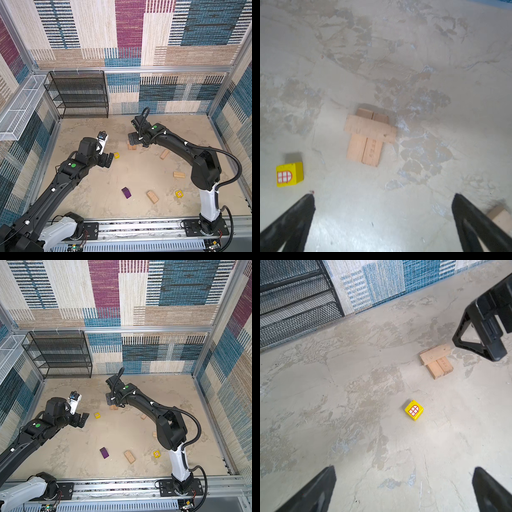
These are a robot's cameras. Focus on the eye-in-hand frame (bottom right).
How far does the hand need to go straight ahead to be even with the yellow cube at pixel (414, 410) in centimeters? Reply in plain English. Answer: About 17.9 cm.
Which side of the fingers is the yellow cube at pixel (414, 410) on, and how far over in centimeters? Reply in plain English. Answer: 2.3 cm right to line up with the yellow cube at pixel (414, 410).
